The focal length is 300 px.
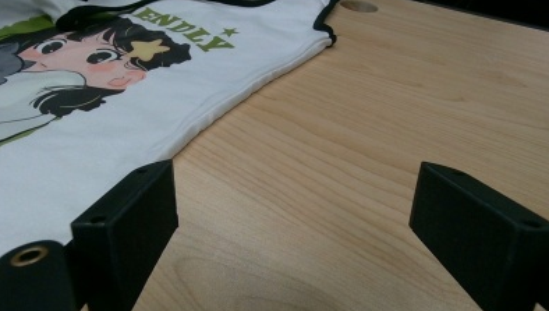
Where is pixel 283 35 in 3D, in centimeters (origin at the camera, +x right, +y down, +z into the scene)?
(0.8, -11.6, 29.4)

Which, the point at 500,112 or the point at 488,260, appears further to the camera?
the point at 500,112

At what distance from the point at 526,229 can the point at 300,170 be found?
0.113 m

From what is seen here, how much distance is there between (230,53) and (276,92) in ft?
0.213

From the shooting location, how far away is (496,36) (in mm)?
354

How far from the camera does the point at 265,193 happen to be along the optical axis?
15.5cm

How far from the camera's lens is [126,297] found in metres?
0.064

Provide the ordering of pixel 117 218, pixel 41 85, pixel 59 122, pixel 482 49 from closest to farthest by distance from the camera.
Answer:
pixel 117 218 → pixel 59 122 → pixel 41 85 → pixel 482 49

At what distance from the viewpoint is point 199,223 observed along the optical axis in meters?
0.138

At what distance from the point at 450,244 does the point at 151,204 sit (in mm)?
81

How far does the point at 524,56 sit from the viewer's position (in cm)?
32.0

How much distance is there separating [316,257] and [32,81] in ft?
0.721

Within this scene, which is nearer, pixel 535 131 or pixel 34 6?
pixel 535 131

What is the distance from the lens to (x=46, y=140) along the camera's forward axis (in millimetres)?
163

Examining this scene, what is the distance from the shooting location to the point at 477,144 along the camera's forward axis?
0.203 m

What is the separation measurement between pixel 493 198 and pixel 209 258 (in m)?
0.102

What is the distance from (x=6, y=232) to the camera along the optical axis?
12.2 cm

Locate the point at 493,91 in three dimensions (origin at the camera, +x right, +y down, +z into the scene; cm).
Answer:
(18.4, -5.4, 25.9)

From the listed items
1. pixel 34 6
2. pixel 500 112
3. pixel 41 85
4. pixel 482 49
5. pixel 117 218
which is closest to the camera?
pixel 117 218

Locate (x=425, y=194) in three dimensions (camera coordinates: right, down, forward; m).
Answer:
(0.047, 0.012, 0.095)

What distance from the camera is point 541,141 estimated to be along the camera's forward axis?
0.212 m

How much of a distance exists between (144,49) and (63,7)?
0.282 feet

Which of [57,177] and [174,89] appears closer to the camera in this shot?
[57,177]
